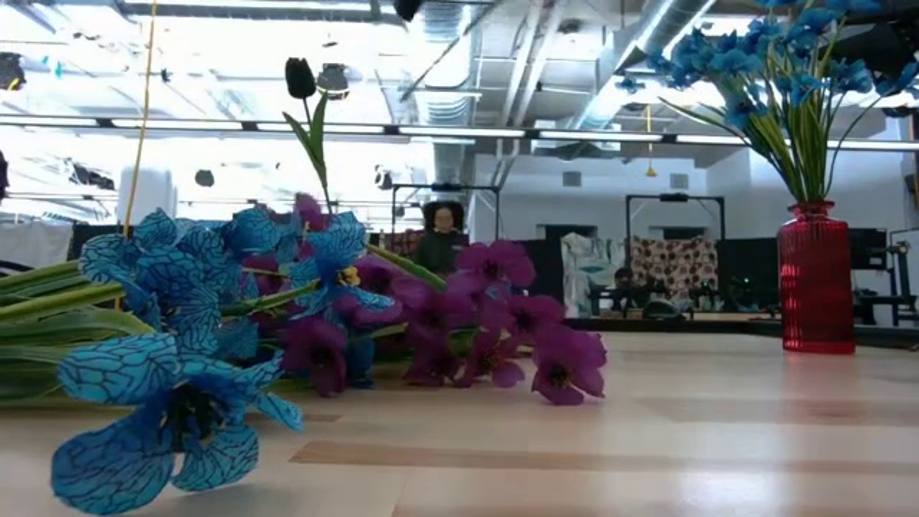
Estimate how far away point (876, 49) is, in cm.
44.2
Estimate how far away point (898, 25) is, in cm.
44.9
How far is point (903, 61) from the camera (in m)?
0.43
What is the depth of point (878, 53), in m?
0.44
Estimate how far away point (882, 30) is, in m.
0.45
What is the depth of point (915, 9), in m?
0.38
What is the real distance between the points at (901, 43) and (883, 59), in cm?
2.4
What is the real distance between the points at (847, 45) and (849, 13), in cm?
5.6
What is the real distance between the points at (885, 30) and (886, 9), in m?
0.07
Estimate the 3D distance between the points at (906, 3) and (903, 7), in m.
0.004
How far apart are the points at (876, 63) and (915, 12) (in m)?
0.07
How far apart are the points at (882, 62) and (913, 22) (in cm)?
4.9
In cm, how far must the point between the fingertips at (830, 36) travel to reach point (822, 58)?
2.4
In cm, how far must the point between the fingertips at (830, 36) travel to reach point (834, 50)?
2.6
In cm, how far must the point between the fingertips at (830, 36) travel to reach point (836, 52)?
2.6
